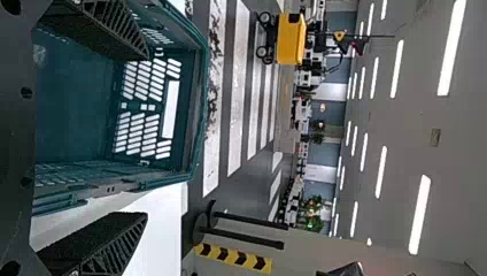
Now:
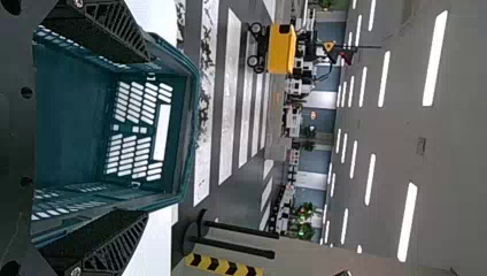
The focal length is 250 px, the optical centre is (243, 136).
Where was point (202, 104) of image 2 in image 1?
[211, 94]
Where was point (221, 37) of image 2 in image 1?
[229, 28]
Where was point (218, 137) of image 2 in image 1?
[227, 128]
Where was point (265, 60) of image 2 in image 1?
[274, 50]
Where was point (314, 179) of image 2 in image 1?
[323, 173]
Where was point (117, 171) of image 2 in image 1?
[126, 150]
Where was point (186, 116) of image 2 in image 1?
[195, 93]
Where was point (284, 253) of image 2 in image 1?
[293, 244]
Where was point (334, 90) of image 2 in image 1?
[344, 81]
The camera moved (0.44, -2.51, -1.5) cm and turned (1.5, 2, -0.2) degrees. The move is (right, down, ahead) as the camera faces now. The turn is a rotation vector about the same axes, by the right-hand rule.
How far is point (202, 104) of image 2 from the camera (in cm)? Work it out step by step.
Same point in image 1: (211, 94)
Lens distortion: small
Without the rotation = (211, 94) rotated by (-1.5, -2, 0.2) degrees = (202, 100)
Disparity in y = 100 − 104 = -4 px, too small to triangulate
Estimated depth ≈ 257.9 cm
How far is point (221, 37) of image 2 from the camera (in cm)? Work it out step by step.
Same point in image 1: (229, 28)
Lens distortion: small
Without the rotation = (229, 28) rotated by (-1.5, -2, 0.2) degrees = (221, 35)
Disparity in y = 35 − 37 = -2 px, too small to triangulate
Estimated depth ≈ 287.6 cm
